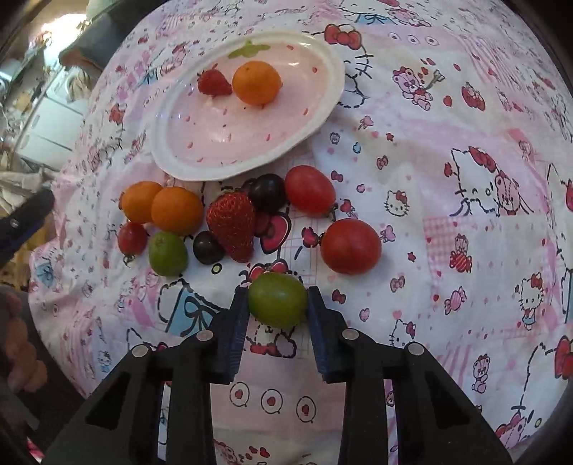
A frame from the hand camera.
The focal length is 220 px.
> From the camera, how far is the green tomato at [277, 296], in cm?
10.7 centimetres.
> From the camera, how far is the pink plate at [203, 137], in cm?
19.4 centimetres.
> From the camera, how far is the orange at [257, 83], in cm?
15.2 centimetres.
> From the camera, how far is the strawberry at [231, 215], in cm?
13.6 centimetres.
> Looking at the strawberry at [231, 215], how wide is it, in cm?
3.1 centimetres.
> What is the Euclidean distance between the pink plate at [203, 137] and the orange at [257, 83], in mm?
77 millimetres.
